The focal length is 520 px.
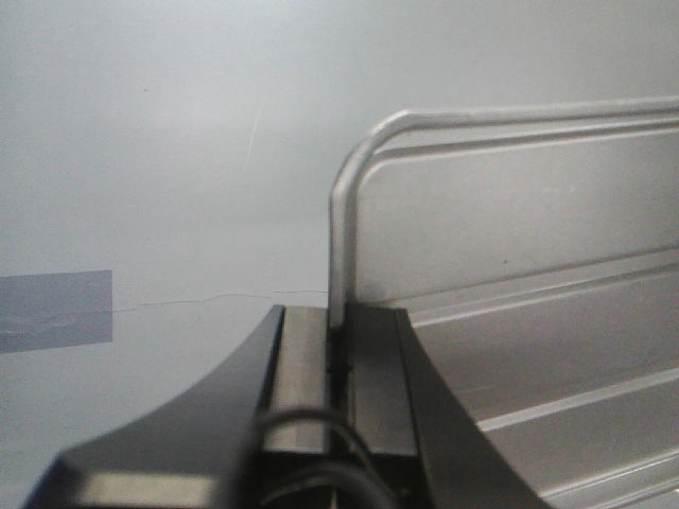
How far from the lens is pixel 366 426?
78 mm

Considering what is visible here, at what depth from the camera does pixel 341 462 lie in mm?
74

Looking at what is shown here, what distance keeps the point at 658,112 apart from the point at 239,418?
0.521 feet

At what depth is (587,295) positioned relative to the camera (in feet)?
0.569

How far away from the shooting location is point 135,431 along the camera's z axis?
68 millimetres

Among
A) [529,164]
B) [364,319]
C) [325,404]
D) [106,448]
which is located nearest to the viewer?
[106,448]

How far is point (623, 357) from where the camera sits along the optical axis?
0.189 m

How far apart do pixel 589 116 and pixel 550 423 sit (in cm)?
10.3

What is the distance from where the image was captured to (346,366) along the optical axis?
0.100 metres

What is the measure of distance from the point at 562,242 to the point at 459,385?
0.180 ft

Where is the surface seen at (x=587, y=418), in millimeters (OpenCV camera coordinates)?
(91, 66, 185)

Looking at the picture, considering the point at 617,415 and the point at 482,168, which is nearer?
the point at 482,168

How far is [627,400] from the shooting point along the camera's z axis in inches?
7.53

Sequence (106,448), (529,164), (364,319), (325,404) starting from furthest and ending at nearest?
(529,164) > (364,319) > (325,404) > (106,448)

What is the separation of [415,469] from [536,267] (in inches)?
4.19

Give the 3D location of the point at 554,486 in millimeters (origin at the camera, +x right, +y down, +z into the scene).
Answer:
(81, 91, 188)

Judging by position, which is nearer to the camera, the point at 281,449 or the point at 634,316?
the point at 281,449

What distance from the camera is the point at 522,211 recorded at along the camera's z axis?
15.2cm

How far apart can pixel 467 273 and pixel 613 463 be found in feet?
0.359

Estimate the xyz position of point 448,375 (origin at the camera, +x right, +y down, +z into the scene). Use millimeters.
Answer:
(37, 45, 163)

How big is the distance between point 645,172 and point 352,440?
14.2 centimetres

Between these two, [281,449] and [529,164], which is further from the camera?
[529,164]

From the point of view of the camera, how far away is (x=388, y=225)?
131 mm
